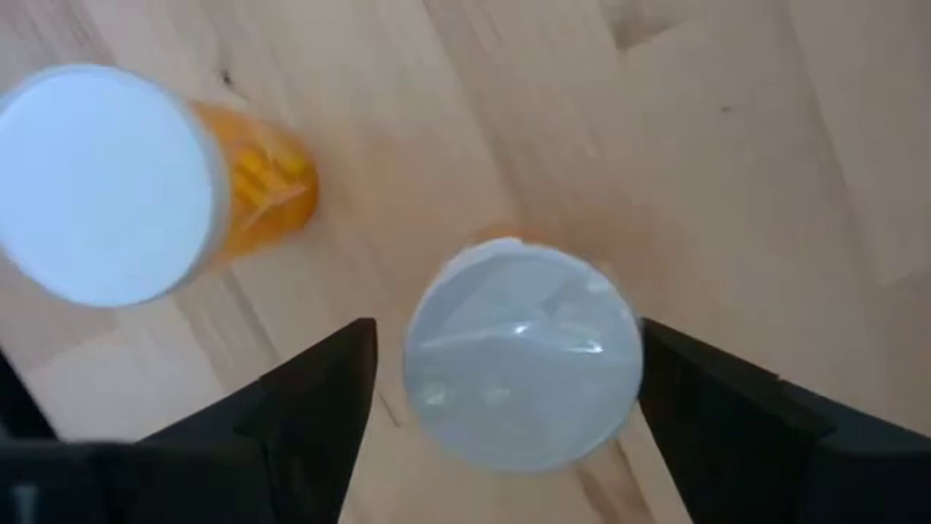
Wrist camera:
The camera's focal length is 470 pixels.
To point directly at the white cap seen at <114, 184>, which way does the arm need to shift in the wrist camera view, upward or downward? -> up
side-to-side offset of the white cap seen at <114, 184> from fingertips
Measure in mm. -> left by 74
